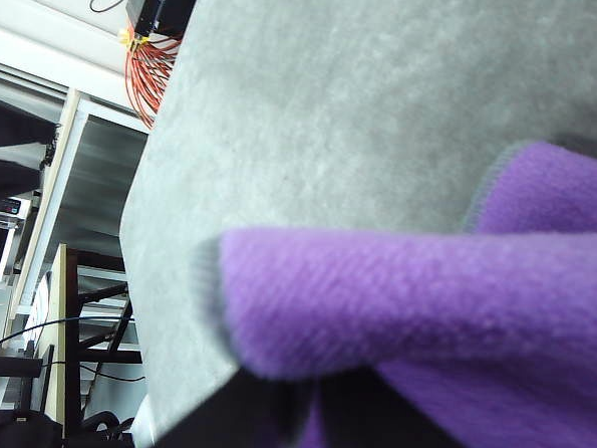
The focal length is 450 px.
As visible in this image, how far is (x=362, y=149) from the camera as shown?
0.820 ft

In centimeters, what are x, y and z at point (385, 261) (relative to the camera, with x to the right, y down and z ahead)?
(1.7, 0.7, 8.9)

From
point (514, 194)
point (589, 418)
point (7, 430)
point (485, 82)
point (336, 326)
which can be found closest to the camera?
point (336, 326)

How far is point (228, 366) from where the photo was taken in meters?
0.321

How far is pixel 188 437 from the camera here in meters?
0.070

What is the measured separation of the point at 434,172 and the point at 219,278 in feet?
0.478

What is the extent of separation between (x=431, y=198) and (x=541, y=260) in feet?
0.351

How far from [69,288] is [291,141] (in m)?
1.001

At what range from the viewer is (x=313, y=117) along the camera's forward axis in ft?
0.985

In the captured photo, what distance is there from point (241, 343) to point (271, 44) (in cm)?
34.6

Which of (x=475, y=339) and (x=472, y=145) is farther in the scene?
(x=472, y=145)

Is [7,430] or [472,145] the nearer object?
[472,145]

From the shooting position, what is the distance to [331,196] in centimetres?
26.5

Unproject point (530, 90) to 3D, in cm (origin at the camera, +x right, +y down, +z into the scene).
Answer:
(8.9, -5.1, 17.4)

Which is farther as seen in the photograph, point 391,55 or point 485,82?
point 391,55

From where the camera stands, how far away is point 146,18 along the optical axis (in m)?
1.265

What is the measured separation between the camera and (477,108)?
0.633 ft

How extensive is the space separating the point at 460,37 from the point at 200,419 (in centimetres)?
20.0

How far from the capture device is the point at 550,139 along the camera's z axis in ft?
0.537

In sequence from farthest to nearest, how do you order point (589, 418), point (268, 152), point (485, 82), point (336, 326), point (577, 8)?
point (268, 152) > point (485, 82) > point (577, 8) > point (589, 418) > point (336, 326)

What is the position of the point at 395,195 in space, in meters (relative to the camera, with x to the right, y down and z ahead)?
(0.048, -0.014, 0.221)

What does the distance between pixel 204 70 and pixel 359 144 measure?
1.065 feet

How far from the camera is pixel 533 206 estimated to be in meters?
0.137
